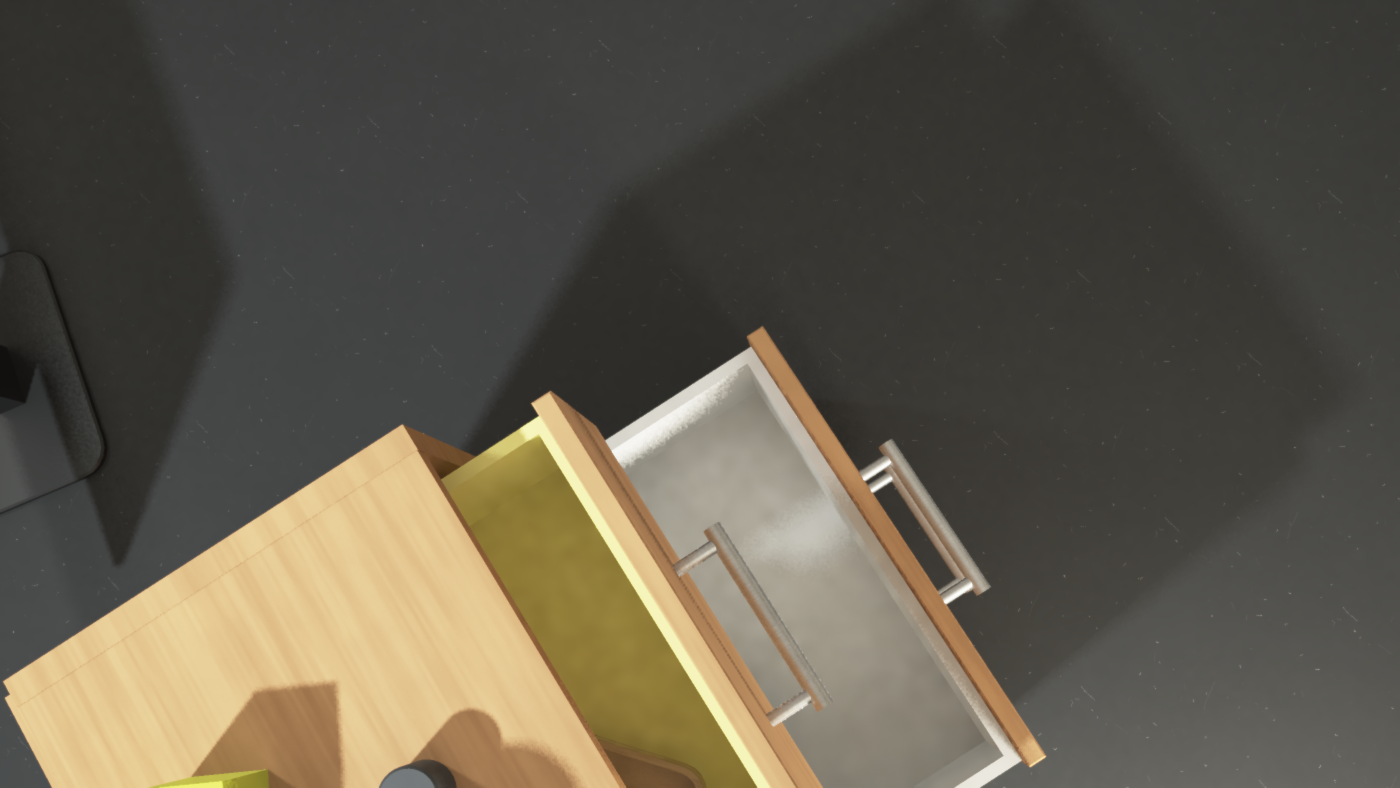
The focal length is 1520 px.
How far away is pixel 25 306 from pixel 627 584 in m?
0.734

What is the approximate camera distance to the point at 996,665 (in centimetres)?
124.7

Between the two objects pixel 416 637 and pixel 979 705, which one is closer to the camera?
pixel 416 637

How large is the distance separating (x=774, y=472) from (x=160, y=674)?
0.469 metres

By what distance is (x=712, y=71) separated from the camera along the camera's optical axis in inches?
52.90

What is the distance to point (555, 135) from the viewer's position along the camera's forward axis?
53.09 inches

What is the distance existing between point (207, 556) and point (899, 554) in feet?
1.332

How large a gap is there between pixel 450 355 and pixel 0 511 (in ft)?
1.378

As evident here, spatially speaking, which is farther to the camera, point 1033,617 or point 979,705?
point 1033,617

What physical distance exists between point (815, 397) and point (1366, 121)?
1.707ft

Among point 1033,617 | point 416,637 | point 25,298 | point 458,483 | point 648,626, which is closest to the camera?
point 416,637

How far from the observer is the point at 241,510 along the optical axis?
1325mm

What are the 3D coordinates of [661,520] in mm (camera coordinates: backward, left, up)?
(-1101, 28, -92)

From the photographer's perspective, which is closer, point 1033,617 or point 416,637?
point 416,637

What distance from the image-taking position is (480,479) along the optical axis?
840 mm

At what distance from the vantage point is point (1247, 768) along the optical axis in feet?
3.996

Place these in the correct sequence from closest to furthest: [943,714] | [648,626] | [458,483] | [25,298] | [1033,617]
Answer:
[458,483]
[648,626]
[943,714]
[1033,617]
[25,298]

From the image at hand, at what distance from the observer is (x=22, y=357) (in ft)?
4.441

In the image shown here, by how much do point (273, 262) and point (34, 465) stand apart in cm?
27.4

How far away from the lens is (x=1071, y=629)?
1.246 m

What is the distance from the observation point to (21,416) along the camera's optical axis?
1.346 meters

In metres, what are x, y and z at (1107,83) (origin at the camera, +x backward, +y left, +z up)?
(-1.309, -0.351, 0.268)

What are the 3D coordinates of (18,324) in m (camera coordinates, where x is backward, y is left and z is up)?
(-1.358, 0.609, 0.062)
